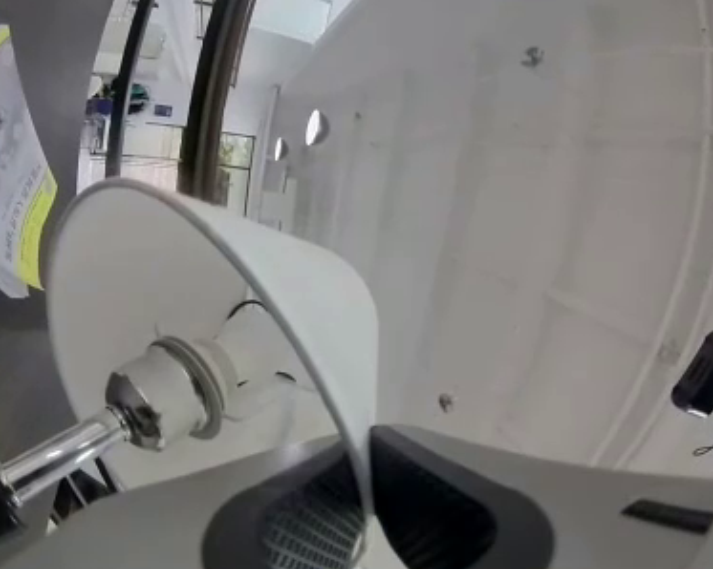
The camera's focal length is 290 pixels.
Along the viewing direction, how far away is the surface at (402, 138) in metres?

3.38 metres

Which is the far one, the surface at (606, 247) or the surface at (532, 422)?

the surface at (532, 422)

Give the depth of the surface at (354, 35) relative to the camera. Give it in metres.

3.99 metres

Quick sanity check: the surface at (440, 321) more than 2.2 metres out from the camera? Reply YES or NO.

YES

